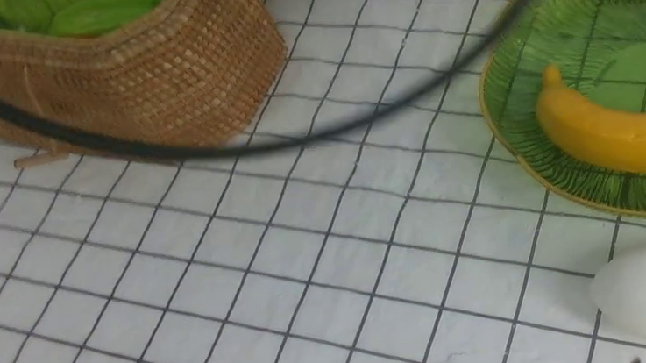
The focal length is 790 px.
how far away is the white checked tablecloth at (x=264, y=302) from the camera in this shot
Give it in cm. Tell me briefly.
Measured from the camera, the white checked tablecloth at (x=264, y=302) is 53.8 cm away.
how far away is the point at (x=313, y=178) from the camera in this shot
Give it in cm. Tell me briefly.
Measured from the camera, the point at (x=313, y=178) is 58.7 cm away.
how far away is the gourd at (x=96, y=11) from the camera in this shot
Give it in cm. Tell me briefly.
Measured from the camera, the gourd at (x=96, y=11) is 73.0 cm away.
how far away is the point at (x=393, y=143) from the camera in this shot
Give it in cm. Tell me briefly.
Measured from the camera, the point at (x=393, y=143) is 58.3 cm away.
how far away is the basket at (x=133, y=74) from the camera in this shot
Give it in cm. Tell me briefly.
Measured from the camera, the basket at (x=133, y=74) is 55.8 cm away.
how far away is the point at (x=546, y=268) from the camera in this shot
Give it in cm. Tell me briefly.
Measured from the camera, the point at (x=546, y=268) is 48.2 cm away.
